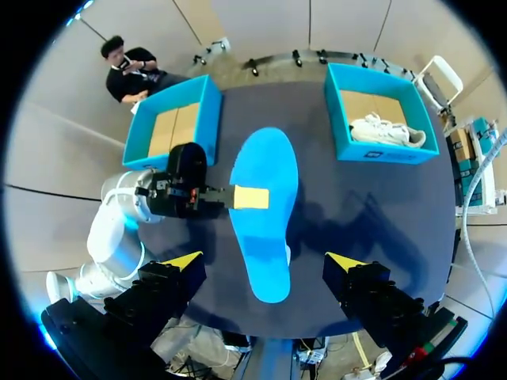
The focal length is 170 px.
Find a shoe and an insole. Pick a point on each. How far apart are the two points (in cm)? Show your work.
Shoe: pixel (368, 130), depth ≈ 41.3 cm
Insole: pixel (264, 165), depth ≈ 21.1 cm
Difference across the image ≈ 35.7 cm
Depth difference = 41.3 - 21.1 = 20.2 cm
Distance = √(difference across the image² + depth difference²) = √(35.7² + 20.2²) = 41.0 cm
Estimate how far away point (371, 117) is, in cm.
40.3
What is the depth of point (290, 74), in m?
1.39
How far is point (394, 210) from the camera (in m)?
0.44
